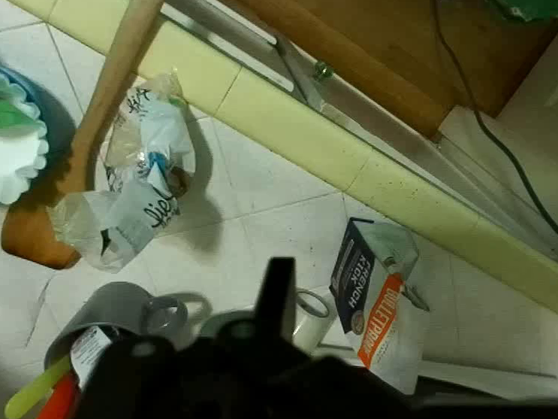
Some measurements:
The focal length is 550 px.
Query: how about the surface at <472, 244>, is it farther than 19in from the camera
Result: Yes.
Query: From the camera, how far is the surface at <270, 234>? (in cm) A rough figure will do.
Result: Close to 59cm.
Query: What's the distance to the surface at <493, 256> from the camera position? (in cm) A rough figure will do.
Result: About 63cm.
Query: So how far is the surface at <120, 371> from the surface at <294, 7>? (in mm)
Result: I get 1369mm.
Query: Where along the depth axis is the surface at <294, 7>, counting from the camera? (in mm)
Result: 1367mm.
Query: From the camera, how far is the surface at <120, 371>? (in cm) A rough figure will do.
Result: The surface at <120, 371> sits about 10cm away.
